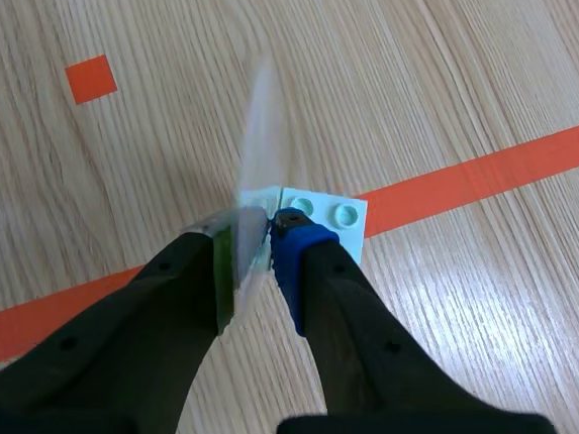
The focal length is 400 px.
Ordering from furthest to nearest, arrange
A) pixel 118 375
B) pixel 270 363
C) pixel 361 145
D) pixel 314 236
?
pixel 361 145 > pixel 270 363 > pixel 314 236 > pixel 118 375

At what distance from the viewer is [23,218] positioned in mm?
189

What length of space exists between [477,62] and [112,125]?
20.4cm

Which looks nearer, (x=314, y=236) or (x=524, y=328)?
(x=314, y=236)

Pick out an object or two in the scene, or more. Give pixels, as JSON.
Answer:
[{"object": "card", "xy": [261, 145]}]

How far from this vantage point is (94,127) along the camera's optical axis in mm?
199

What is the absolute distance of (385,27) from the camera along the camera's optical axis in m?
0.22

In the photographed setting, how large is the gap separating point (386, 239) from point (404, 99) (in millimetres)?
79

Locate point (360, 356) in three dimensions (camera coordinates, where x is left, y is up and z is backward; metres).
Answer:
(-0.011, -0.022, -0.063)

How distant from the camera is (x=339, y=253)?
0.10 m

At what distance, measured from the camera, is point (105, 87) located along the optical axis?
8.02 inches

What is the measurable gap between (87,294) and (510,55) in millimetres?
263

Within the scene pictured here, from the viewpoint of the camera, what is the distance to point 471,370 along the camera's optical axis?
190mm

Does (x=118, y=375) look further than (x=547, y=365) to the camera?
No

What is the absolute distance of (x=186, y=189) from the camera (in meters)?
0.20

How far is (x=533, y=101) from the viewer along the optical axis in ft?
0.73

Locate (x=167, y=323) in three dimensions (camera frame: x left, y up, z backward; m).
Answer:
(0.025, -0.022, -0.083)

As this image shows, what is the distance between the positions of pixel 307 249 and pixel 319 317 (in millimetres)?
18
